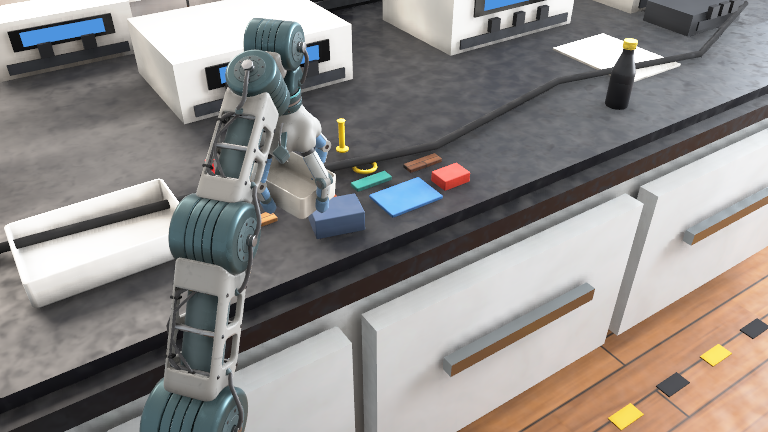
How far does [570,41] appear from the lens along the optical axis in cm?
214.1

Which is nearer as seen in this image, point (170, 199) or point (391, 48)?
point (170, 199)

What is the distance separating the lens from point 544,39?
215.5 cm

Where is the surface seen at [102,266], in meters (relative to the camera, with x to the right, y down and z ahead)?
(-0.496, 0.089, 1.169)

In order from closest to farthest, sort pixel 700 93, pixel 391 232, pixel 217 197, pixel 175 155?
pixel 217 197 → pixel 391 232 → pixel 175 155 → pixel 700 93

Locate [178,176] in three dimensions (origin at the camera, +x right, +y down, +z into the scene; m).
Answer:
(-0.460, -0.088, 1.485)

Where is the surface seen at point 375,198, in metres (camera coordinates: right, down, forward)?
(-0.018, -0.037, 1.402)

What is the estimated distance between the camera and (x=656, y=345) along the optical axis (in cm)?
221.8

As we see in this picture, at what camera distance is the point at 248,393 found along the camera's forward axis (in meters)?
1.248

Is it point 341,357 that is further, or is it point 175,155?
point 175,155

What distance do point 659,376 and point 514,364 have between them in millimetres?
621

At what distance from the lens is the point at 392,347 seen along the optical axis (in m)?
1.436

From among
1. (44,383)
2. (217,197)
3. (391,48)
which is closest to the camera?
(217,197)

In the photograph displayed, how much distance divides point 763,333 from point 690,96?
967 millimetres

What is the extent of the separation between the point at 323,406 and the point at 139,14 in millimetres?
4176

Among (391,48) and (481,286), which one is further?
(391,48)

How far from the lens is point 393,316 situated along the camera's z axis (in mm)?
1411

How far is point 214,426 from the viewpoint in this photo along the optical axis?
2.813 feet

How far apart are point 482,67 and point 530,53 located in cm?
19.4

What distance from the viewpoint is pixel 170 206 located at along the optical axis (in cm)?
135.8

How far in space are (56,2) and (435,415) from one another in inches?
63.05

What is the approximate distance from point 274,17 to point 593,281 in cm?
114.5

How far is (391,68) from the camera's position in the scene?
1.966 m
